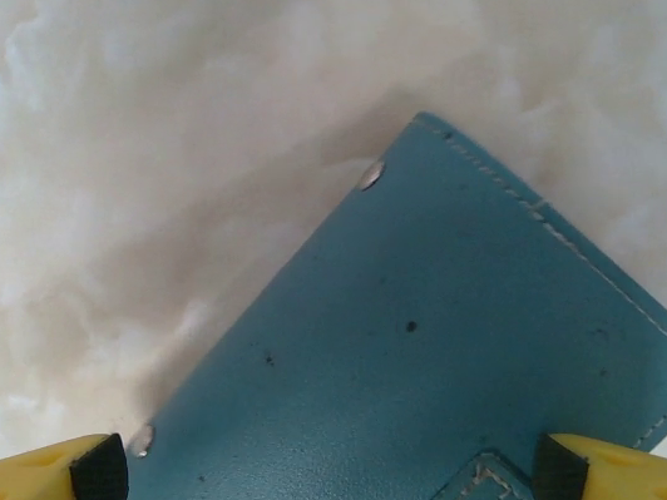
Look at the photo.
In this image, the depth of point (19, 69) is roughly 119 millimeters.
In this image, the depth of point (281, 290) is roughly 103 millimeters.
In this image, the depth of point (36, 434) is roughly 130 millimeters.
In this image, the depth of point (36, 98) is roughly 119 millimeters.
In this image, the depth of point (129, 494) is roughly 105 millimeters.
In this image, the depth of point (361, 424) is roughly 99 millimeters.
